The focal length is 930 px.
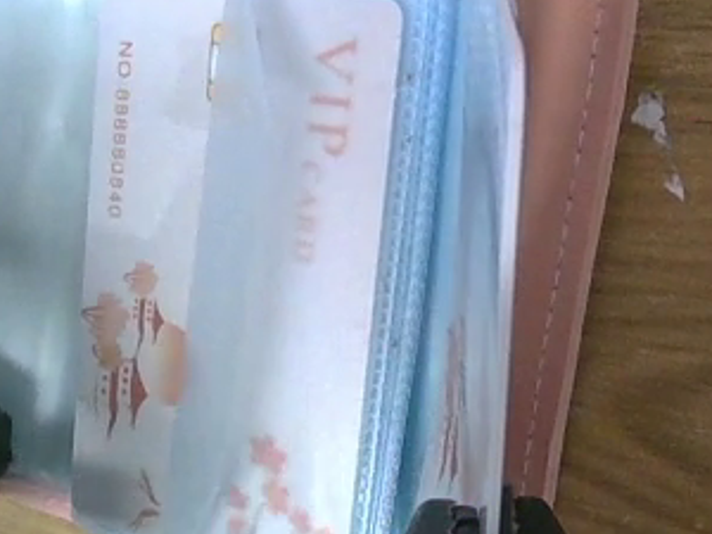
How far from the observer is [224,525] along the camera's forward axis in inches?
5.60

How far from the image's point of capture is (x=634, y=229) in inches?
4.64

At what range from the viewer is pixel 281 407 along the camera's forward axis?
13.4 cm

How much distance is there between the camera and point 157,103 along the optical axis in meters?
0.14

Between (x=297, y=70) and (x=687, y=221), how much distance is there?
55 mm

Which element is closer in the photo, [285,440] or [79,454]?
[285,440]

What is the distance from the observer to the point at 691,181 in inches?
4.46

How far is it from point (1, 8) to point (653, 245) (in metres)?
0.12

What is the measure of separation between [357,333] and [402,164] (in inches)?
0.93

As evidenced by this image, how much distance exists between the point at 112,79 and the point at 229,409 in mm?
54

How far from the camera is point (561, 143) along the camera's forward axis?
0.12m

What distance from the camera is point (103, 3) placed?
148 mm

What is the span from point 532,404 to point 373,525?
28mm

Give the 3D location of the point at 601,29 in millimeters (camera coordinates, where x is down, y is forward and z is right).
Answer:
(-31, 117, 32)

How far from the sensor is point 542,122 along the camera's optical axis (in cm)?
12.0

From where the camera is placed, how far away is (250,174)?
133 millimetres

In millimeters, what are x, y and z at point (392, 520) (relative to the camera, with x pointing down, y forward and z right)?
(35, 131, 5)

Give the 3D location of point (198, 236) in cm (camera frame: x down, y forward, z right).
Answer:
(-0.5, 13.9, -2.3)

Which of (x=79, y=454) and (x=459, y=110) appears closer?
(x=459, y=110)

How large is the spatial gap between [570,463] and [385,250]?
0.04m
